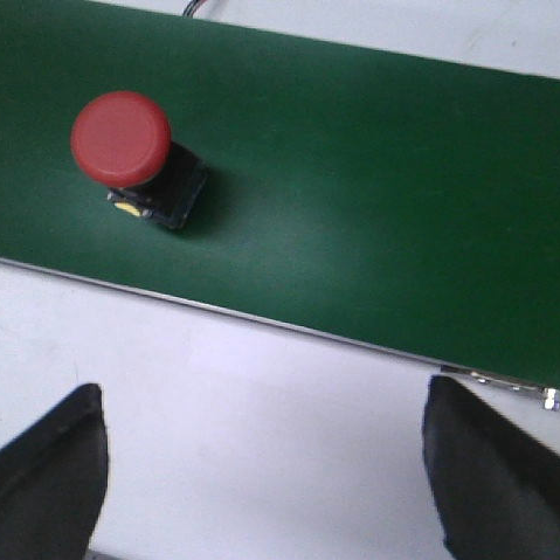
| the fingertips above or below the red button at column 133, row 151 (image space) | below |
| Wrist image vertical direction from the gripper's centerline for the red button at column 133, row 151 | up |
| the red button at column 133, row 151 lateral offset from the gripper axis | left by 0.05 meters |
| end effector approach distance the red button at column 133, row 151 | 0.11 meters |
